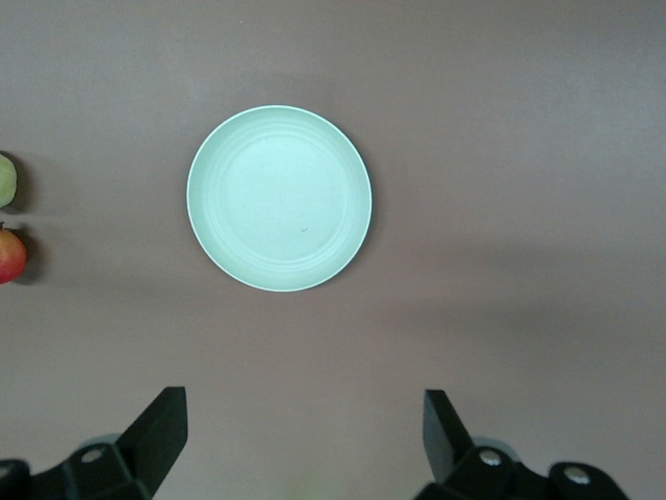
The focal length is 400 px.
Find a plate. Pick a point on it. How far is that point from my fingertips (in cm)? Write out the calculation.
Where the fingertips would meet: at (309, 398), depth ~ 16.4 cm
Plate: at (281, 195), depth ~ 50.7 cm
Ahead = object depth - fingertip depth = 50.7 - 16.4 = 34.3 cm
Right of the fingertips ~ -5.7 cm
Down from the fingertips ~ -13.0 cm
Distance = sqrt(ahead**2 + right**2 + down**2) = sqrt(34.3**2 + (-5.7)**2 + (-13.0)**2) = 37.1 cm
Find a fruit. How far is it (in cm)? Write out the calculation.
Pixel: (7, 172)
Edges: (8, 159), (8, 203)
Apparent span = 203 - 159 = 44 px
Physical span ~ 5.5 cm
Depth = focal length * physical span / apparent span = 400 * 5.5 / 44 = 50.0 cm
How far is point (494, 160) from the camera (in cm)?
49.0
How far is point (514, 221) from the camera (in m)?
0.505
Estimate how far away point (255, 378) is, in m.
0.574
